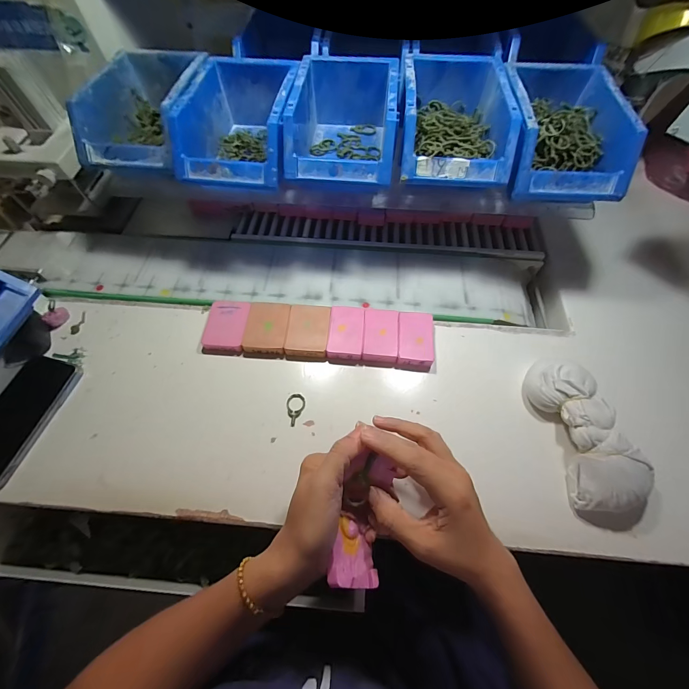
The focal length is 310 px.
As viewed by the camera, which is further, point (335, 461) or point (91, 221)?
point (91, 221)

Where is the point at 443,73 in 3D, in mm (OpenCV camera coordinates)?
(130, -357, 414)

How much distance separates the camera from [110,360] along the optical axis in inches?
16.10

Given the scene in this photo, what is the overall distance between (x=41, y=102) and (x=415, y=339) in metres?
0.614

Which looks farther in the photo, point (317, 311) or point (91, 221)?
point (91, 221)

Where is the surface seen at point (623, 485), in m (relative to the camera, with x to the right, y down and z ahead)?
(0.265, 0.134, 0.300)

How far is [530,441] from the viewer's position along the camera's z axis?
367 millimetres

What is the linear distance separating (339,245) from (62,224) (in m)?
0.475

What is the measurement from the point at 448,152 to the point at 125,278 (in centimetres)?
46.6

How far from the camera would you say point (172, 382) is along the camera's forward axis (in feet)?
1.300

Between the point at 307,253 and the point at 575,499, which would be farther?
the point at 307,253

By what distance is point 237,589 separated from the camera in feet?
0.785

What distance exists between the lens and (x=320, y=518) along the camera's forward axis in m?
0.237

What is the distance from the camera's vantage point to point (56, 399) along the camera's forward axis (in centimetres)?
37.4

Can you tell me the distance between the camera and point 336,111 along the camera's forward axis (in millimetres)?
451

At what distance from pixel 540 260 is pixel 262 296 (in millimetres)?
431

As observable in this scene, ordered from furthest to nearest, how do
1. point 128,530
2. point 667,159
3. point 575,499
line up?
point 667,159
point 128,530
point 575,499

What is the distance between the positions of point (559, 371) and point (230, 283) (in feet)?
1.451

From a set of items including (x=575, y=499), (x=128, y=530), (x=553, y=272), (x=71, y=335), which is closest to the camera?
(x=575, y=499)

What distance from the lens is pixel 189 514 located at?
1.057 ft

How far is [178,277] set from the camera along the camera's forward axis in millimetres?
459

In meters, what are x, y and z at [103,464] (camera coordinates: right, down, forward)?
(-0.264, 0.131, 0.344)

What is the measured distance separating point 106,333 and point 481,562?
1.638 feet
